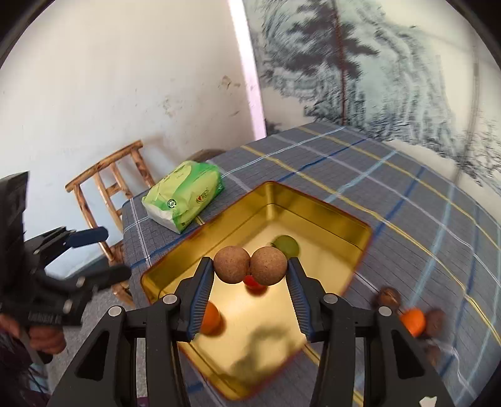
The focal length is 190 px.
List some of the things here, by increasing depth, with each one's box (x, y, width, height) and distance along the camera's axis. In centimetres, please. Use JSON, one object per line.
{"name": "orange fruit", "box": [200, 301, 21, 34], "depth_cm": 17.2}
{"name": "gold metal tray", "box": [141, 182, 231, 218], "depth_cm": 17.9}
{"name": "red tomato", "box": [243, 275, 23, 16], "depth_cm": 20.8}
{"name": "green lime", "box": [271, 235, 29, 25], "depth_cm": 22.3}
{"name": "green tissue pack", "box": [142, 161, 82, 72], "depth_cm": 30.2}

